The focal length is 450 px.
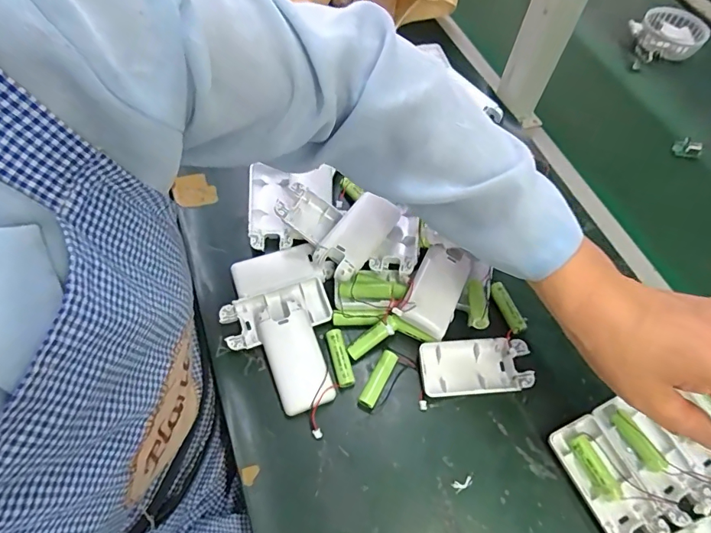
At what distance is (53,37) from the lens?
0.567ft

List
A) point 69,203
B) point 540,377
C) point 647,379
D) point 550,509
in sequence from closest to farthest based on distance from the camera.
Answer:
point 69,203
point 647,379
point 550,509
point 540,377

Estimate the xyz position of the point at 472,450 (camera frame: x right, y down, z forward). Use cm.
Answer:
(9.5, 14.9, 36.5)

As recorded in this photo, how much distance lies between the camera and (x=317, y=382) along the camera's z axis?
37.5 cm

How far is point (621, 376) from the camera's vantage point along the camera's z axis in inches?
10.68

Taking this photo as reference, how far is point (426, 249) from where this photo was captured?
443mm

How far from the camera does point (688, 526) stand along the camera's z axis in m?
0.331

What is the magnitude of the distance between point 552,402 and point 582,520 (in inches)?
3.48

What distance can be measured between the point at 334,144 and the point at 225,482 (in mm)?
331

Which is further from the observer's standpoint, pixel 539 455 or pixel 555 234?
pixel 539 455

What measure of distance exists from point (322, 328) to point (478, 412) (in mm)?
151

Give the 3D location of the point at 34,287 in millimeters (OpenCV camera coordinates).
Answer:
(-141, 9, 198)

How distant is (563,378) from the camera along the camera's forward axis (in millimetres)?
396

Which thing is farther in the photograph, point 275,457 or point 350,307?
point 350,307

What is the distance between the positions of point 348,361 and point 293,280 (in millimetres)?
92

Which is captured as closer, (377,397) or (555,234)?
(555,234)

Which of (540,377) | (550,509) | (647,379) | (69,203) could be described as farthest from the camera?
(540,377)

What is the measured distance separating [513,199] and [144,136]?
8.21 inches

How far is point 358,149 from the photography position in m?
0.313

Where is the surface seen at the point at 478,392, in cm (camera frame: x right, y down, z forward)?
(10.3, 10.6, 37.7)

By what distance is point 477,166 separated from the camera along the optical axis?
0.944 ft

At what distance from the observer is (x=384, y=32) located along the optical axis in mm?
290

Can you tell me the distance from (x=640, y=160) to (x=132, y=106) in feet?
1.960
